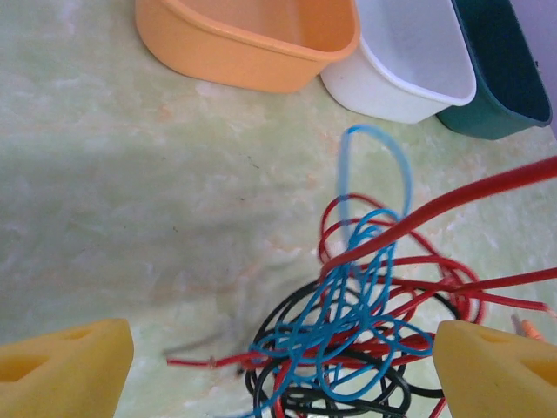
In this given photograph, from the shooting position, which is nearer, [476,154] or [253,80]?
[253,80]

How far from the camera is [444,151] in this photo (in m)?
0.395

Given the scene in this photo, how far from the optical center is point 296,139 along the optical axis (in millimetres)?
286

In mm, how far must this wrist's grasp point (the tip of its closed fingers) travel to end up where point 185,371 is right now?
126

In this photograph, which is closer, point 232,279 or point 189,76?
point 232,279

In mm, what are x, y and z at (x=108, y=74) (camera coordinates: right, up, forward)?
(-111, 88, 222)

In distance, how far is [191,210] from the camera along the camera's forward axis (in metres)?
0.222

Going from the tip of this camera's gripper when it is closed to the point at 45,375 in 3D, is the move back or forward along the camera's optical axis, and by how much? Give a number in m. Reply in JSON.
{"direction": "back", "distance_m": 0.032}

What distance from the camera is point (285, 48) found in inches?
8.39

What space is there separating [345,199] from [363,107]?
0.309 ft

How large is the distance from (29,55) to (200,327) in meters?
0.192

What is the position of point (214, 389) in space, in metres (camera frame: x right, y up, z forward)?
(-0.037, -0.104, 0.196)

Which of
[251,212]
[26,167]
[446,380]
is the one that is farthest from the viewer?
[251,212]

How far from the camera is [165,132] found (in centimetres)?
23.0

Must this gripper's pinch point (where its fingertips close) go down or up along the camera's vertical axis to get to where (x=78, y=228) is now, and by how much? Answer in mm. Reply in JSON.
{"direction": "up", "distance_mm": 19}

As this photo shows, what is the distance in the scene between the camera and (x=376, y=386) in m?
0.248

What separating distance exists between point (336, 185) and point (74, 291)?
205 mm

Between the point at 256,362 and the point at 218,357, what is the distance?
0.023 metres

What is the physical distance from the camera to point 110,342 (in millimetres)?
84

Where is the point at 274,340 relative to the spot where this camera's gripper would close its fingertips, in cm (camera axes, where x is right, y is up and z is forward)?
(-0.3, -4.9, 11.1)

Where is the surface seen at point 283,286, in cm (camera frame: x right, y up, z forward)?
(0.3, -5.4, 23.8)

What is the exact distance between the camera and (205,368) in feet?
0.647

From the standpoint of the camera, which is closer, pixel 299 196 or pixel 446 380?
pixel 446 380

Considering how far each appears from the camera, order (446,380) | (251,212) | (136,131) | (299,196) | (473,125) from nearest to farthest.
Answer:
1. (446,380)
2. (136,131)
3. (251,212)
4. (299,196)
5. (473,125)

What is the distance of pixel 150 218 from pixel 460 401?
180mm

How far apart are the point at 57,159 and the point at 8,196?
0.031m

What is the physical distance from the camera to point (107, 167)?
20.4cm
